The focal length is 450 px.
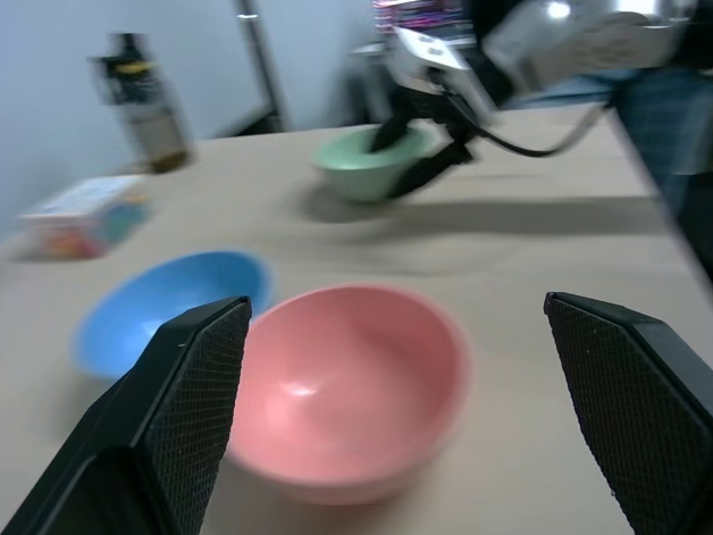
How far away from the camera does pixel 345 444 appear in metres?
0.250

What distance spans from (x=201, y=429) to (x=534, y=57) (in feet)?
1.183

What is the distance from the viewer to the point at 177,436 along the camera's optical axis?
0.211 feet

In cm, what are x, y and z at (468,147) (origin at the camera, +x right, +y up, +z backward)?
(9.9, 10.6, -39.8)

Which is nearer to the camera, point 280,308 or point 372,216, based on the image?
point 280,308

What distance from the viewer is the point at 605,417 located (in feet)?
0.259

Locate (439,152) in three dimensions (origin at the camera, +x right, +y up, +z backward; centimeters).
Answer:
(7.6, 10.4, -41.1)

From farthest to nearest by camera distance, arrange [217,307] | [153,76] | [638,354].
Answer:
[153,76]
[217,307]
[638,354]

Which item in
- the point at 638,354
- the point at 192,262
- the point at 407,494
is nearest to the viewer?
the point at 638,354

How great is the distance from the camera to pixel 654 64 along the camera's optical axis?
1.066ft

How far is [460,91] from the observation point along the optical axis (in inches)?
13.54

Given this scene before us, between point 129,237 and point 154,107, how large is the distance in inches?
10.21

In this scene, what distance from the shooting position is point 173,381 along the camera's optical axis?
6.5cm

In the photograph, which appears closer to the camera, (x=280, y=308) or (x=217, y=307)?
(x=217, y=307)

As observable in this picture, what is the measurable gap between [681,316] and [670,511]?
0.280 m

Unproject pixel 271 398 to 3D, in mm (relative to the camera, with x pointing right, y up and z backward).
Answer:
(-50, -78, -268)

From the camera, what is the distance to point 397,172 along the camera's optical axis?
17.62 inches

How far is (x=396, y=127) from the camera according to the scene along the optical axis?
1.501 feet

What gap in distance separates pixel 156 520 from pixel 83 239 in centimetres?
55.9

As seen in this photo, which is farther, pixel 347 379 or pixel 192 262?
pixel 192 262

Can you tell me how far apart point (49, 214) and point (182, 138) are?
0.283 meters

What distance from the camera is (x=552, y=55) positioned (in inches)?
13.08

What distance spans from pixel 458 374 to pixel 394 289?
71 mm
